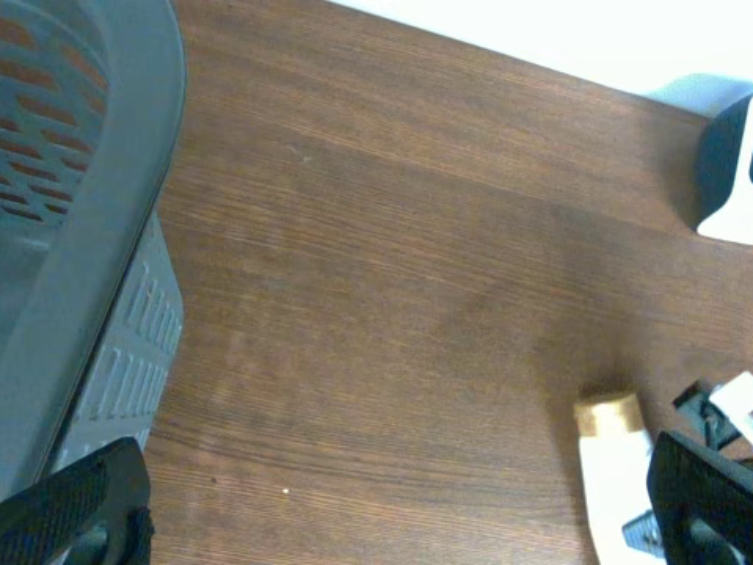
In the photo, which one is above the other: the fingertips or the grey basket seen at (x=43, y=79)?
the grey basket seen at (x=43, y=79)
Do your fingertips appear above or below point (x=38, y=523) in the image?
above
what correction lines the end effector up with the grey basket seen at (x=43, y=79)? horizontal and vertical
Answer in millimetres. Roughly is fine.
146 millimetres left, 57 millimetres up
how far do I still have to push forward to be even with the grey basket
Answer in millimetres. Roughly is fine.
150 millimetres
